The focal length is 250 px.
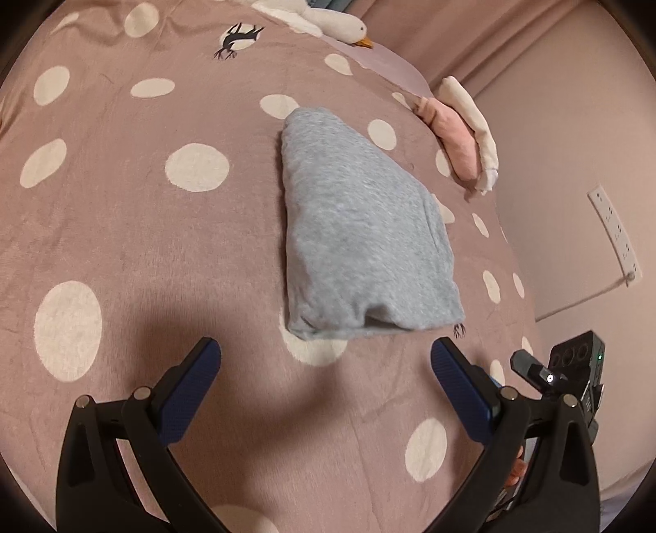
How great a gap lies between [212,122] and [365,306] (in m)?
0.275

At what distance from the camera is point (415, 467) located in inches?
7.01

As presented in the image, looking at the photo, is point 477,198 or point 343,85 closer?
point 343,85

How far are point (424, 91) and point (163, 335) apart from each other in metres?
1.150

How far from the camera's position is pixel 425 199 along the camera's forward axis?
0.317 meters

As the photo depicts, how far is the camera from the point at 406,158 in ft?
1.457

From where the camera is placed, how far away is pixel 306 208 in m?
0.187

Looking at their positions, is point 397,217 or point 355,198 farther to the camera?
point 397,217

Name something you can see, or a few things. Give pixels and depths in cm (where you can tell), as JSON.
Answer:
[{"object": "soft grey knit garment", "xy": [361, 229], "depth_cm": 17.5}, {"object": "dotted mauve blanket", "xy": [123, 246], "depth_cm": 14.2}, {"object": "plush goose", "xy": [328, 20]}]

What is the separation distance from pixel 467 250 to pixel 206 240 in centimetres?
42.6

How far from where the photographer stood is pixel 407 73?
781 mm

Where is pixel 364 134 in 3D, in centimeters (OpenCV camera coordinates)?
(6.4, -23.9, 40.3)

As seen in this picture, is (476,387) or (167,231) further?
(167,231)

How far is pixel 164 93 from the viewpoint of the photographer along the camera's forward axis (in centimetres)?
22.1

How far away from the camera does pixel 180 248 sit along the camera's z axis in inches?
6.61

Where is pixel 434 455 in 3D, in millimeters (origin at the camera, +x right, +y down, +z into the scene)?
(113, 199, 194)

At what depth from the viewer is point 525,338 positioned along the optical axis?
1.391 feet

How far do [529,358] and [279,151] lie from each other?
1.078ft
